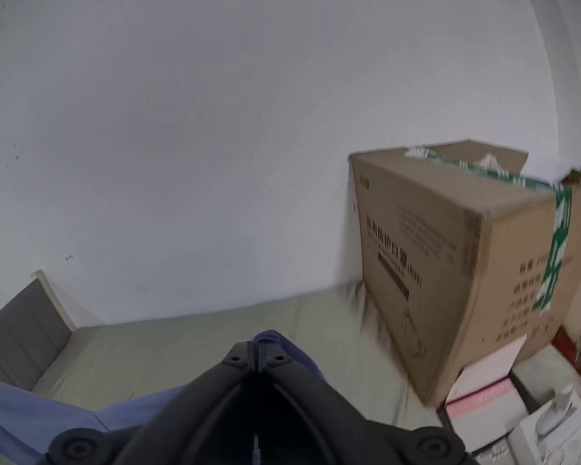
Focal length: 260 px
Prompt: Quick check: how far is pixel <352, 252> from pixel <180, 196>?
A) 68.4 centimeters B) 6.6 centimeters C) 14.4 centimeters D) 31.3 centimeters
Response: A

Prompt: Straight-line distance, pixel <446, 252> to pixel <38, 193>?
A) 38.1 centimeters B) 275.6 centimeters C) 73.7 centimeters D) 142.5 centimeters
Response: D

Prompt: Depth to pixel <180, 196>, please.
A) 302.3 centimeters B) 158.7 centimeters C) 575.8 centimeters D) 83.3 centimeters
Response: D

